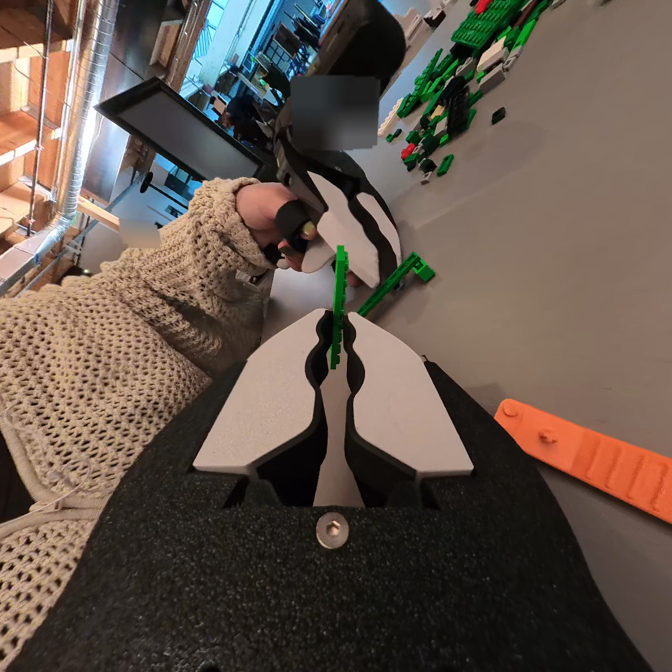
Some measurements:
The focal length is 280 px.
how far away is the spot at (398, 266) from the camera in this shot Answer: 19.2 centimeters.
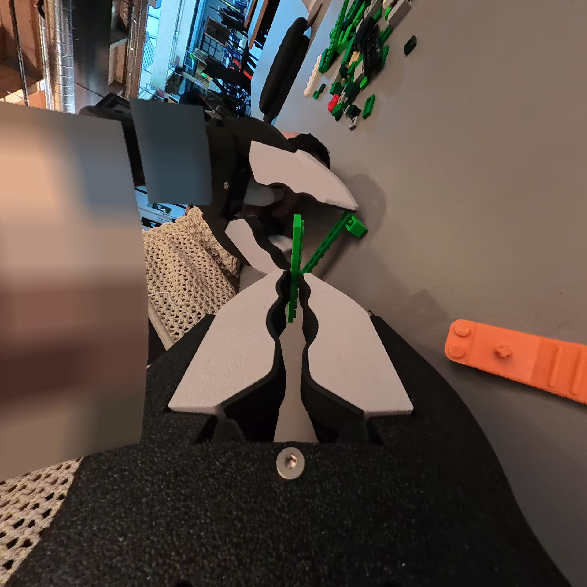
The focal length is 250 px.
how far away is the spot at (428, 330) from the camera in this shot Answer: 11.3 centimeters.
